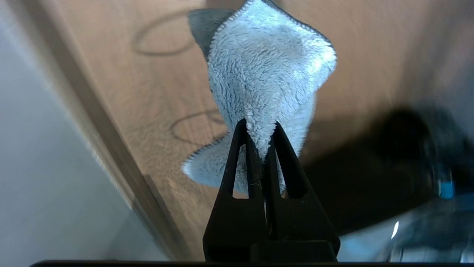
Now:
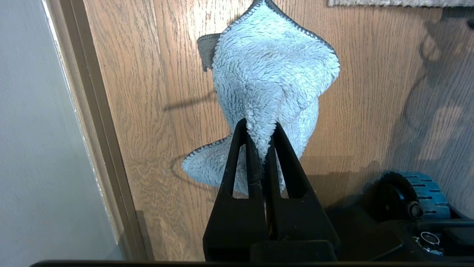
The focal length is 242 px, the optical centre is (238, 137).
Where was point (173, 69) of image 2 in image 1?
[148, 21]
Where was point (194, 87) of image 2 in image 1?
[176, 39]
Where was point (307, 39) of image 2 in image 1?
moved
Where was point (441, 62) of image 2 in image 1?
out of view
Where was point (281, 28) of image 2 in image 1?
moved
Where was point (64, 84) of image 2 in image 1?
[26, 57]
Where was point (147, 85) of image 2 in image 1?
[123, 44]
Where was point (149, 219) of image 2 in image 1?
[157, 181]
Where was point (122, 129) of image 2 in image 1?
[108, 97]
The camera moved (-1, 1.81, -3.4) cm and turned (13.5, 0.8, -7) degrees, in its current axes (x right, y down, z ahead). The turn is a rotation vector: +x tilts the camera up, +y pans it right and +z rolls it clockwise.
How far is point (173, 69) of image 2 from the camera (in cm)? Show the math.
Match in image 1: (148, 21)
Lens distortion: small
With the camera's turn undone = (148, 21) rotated by (-13.5, -0.8, 7) degrees = (162, 75)
Disparity in x = 162 - 173 = -11 px
Pixels from centre = 162 - 238 = -76 px
Depth = (focal length * move right - pixels from centre * move ahead) / disparity = (242 * (-1) - (-76) * (-3.4)) / (-11) = (-242 - 258.4) / (-11) = -500.4 / (-11) = 45.5 cm
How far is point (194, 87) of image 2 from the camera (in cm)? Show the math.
Match in image 1: (176, 39)
Lens distortion: small
With the camera's turn undone = (176, 39) rotated by (-13.5, -0.8, 7) degrees = (185, 94)
Disparity in x = 185 - 194 = -9 px, too small to triangulate
Depth by eye: about 47.2 cm
